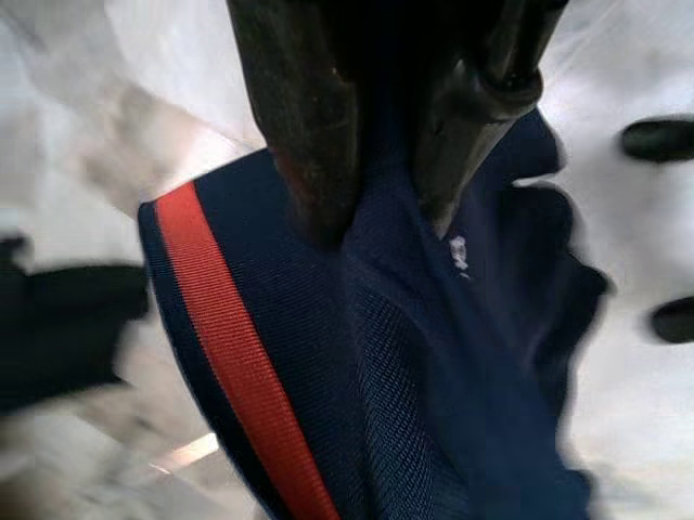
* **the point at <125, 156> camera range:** 1092 mm
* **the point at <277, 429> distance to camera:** 93 mm
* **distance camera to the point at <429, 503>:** 81 mm
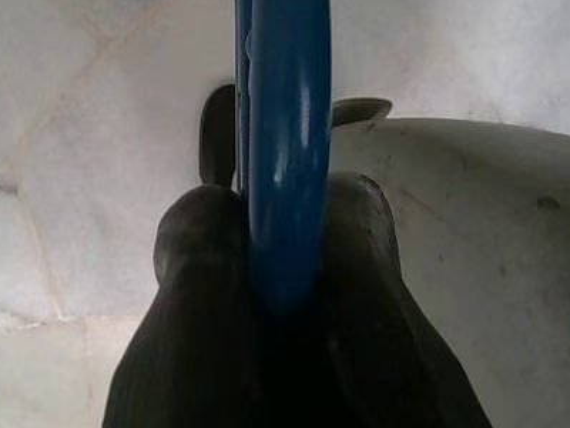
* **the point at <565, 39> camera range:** 605 mm
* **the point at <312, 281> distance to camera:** 68 mm
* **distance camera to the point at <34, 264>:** 571 mm
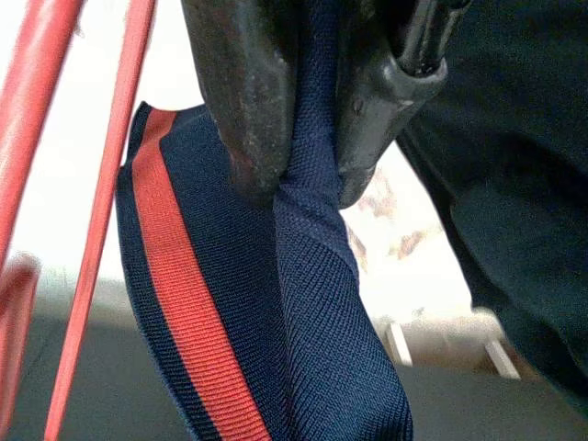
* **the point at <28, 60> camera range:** 76 mm
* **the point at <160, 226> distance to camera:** 112 mm
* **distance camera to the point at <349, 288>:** 75 mm
